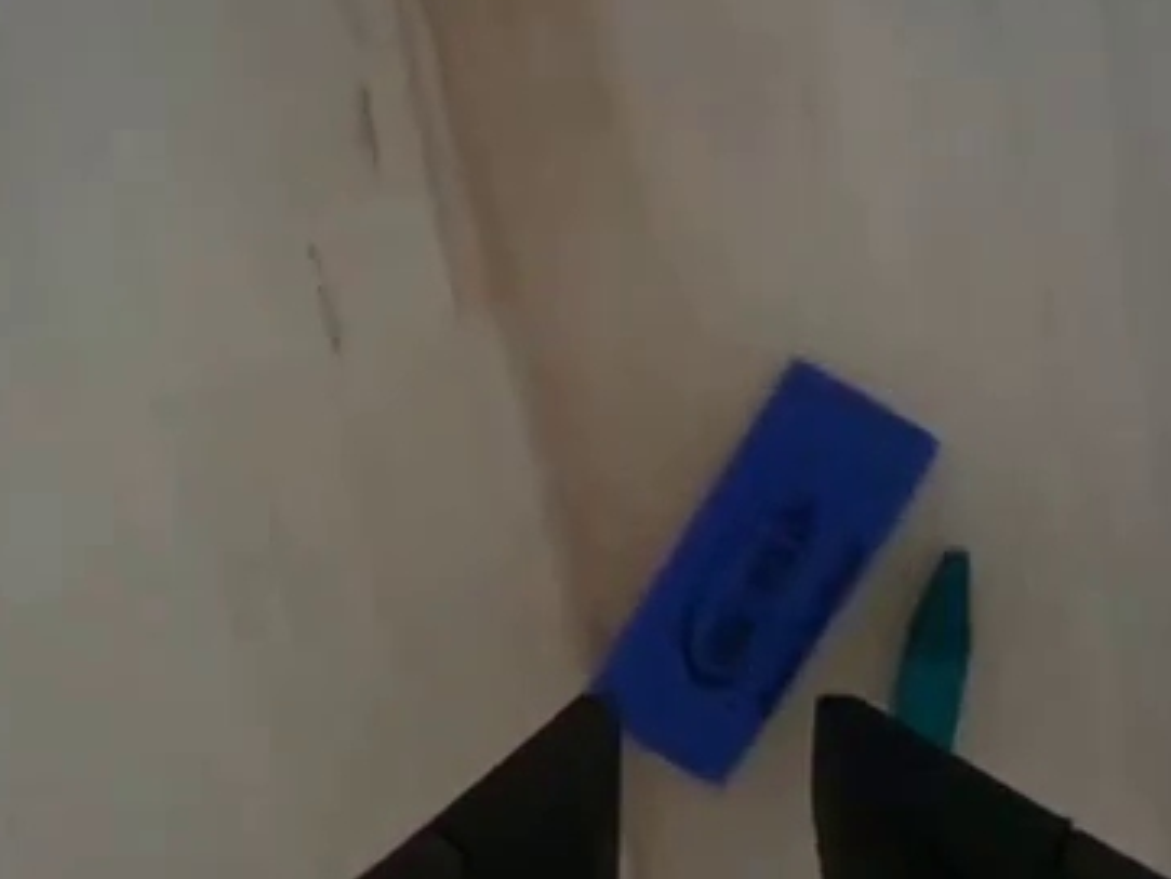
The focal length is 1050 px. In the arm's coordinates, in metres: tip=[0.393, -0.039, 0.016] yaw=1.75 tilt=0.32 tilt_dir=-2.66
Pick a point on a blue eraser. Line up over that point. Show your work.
Blue eraser: at (763, 611)
Spot straight below the gripper: (738, 717)
Offset right in the picture ≈ 0.003 m
Offset up in the picture ≈ 0.013 m
Picture right, in the arm's axes = (cos(yaw), sin(yaw)) = (cos(1.75), sin(1.75)) = (-0.178, 0.984)
Picture up, in the arm's axes = (-sin(yaw), cos(yaw)) = (-0.984, -0.178)
Move = offset right × picture right + offset up × picture up = 0.003 × (-0.178, 0.984) + 0.013 × (-0.984, -0.178) = (-0.013, 0.001) m
Target = tip + move = (0.393, -0.039) + (-0.013, 0.001) = (0.380, -0.038) m
Distance to move = √((-0.013)² + 0.001²) = 0.013 m
Lined up before the move (within 0.02 m)? 0.013 < 0.02, so yes
